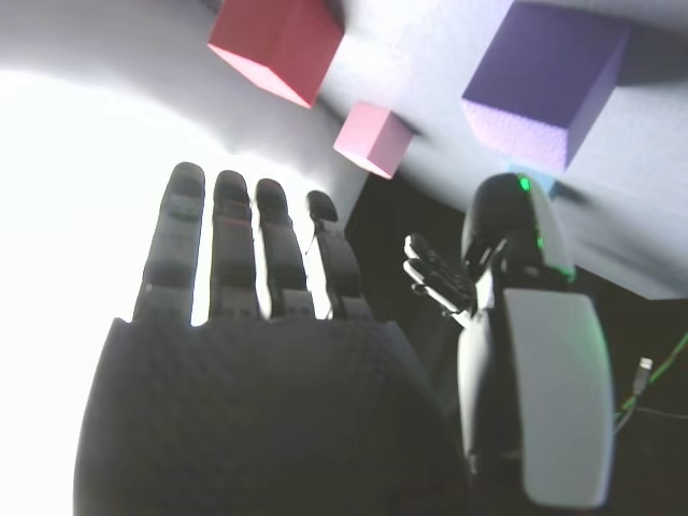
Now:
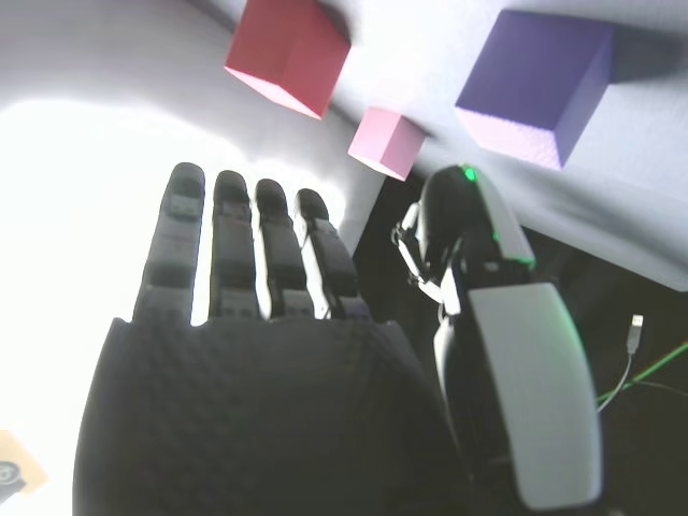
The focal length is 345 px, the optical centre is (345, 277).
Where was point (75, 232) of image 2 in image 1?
[36, 218]
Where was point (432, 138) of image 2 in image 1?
[420, 136]
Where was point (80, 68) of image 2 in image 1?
[46, 37]
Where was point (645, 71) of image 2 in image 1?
[656, 75]
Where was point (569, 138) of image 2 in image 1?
[576, 139]
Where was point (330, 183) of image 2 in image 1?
[312, 179]
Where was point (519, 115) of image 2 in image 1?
[531, 112]
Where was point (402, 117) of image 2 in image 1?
[391, 113]
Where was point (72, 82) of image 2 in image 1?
[37, 52]
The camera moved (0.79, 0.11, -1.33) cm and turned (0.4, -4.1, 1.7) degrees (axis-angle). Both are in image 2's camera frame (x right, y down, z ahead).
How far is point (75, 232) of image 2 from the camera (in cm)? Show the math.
Same point in image 1: (36, 218)
Lens distortion: too large to triangulate
Depth ≈ 34.5 cm
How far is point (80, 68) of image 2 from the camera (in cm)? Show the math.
Same point in image 1: (46, 37)
Lens distortion: too large to triangulate
Depth ≈ 29.1 cm
